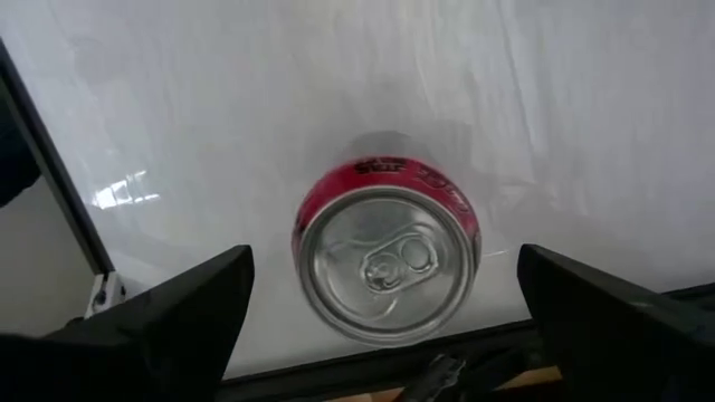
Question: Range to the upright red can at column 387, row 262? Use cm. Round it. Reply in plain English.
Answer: From where the picture was taken, the upright red can at column 387, row 262 is about 12 cm away.

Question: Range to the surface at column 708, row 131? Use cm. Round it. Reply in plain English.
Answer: From where the picture was taken, the surface at column 708, row 131 is about 21 cm away.

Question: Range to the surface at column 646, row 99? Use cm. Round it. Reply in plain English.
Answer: From where the picture was taken, the surface at column 646, row 99 is about 21 cm away.

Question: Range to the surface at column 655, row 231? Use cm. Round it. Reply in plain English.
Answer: From where the picture was taken, the surface at column 655, row 231 is about 23 cm away.

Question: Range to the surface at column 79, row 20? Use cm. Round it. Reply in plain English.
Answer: From where the picture was taken, the surface at column 79, row 20 is about 23 cm away.

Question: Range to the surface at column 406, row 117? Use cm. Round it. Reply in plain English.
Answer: From where the picture was taken, the surface at column 406, row 117 is about 23 cm away.

